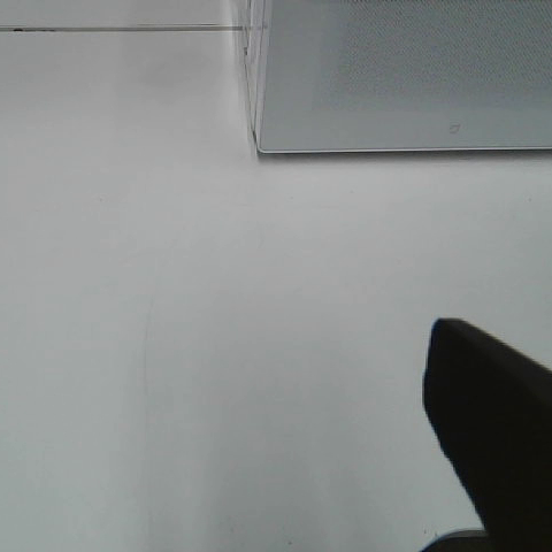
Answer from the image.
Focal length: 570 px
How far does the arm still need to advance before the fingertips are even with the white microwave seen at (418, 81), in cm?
Looks like 39.0 cm.
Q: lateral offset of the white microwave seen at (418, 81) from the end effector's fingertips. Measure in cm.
18.0 cm right to line up with the white microwave seen at (418, 81).
